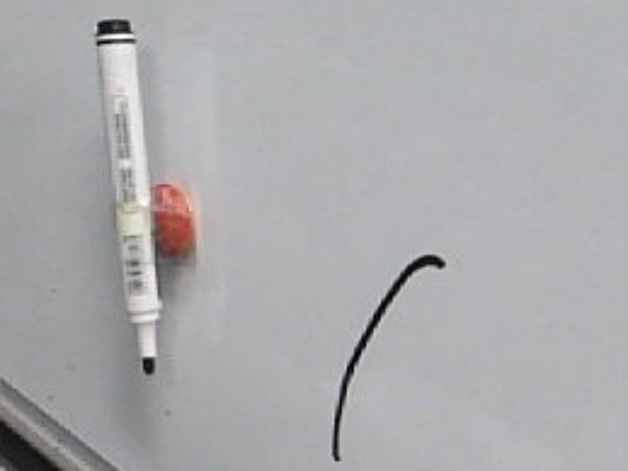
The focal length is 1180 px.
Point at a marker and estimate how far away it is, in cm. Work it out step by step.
Pixel: (115, 40)
Edges: (113, 19), (152, 371)
Size in the image = sqrt((152 - 113)^2 + (371 - 19)^2) = 354 px
Real size: about 13.3 cm
Distance from the camera = focal length * real size / size in the image = 1180 * 13.3 / 354 = 44.3 cm
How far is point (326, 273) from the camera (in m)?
0.418
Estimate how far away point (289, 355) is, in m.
0.437
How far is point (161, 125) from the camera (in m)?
0.466
